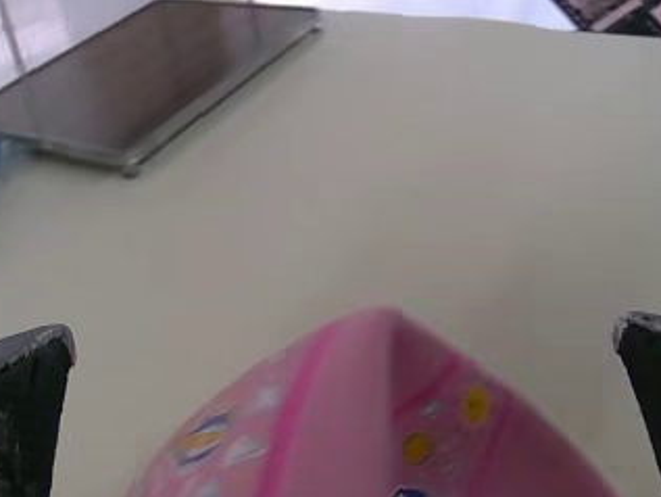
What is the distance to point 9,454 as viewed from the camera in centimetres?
7.7

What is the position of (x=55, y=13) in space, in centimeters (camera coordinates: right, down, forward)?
(-24.7, -21.1, 73.0)

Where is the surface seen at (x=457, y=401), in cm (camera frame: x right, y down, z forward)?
(3.5, 4.3, 23.4)

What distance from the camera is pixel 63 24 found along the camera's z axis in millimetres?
743

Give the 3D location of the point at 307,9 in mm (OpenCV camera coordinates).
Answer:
(-21, -218, 757)

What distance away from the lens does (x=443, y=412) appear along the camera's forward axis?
23.2 cm

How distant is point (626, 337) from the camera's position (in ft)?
0.34

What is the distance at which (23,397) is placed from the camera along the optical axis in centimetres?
8.3

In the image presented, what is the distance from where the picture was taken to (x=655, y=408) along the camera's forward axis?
0.323ft

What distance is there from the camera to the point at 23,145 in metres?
0.59

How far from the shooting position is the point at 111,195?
54.2 cm

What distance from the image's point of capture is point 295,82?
66.9 centimetres
